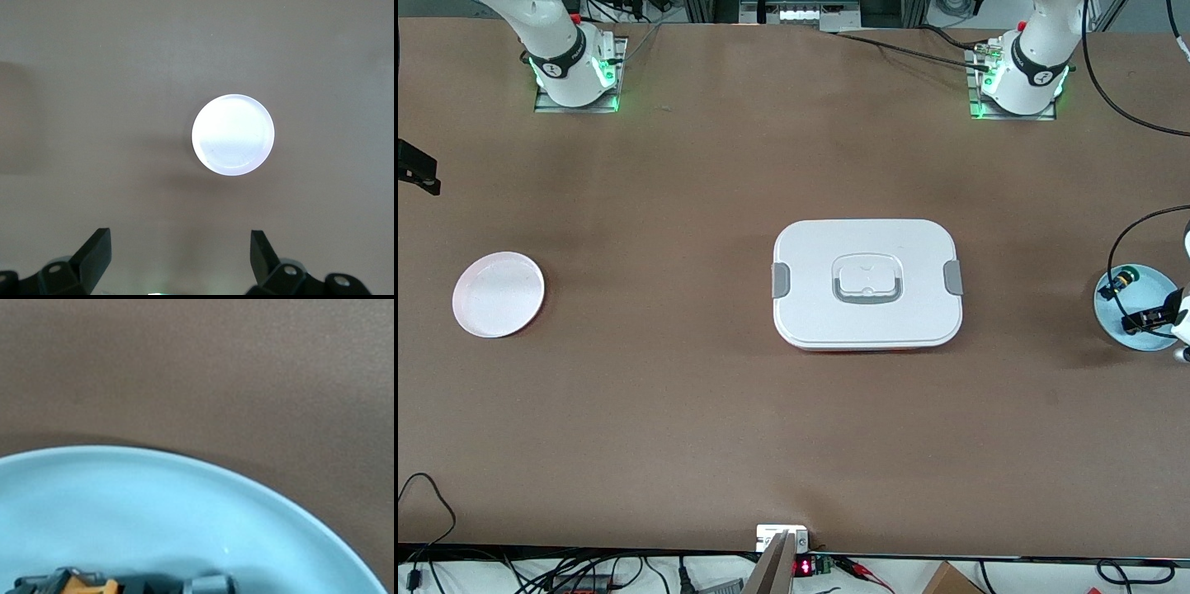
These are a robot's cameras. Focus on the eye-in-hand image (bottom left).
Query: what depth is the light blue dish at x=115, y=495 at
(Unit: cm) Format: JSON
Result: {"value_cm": 15.8}
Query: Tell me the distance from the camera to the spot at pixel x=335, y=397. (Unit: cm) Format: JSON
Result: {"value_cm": 15.5}
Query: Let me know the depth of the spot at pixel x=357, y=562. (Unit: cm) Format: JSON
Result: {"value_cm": 14.6}
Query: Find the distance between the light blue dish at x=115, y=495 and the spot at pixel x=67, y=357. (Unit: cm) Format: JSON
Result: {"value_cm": 4.3}
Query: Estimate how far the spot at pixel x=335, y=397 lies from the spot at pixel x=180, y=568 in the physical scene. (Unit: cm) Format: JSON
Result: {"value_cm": 6.8}
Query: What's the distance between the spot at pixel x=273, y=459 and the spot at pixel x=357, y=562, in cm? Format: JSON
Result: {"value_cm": 3.6}
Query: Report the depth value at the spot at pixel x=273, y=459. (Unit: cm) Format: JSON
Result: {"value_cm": 15.8}
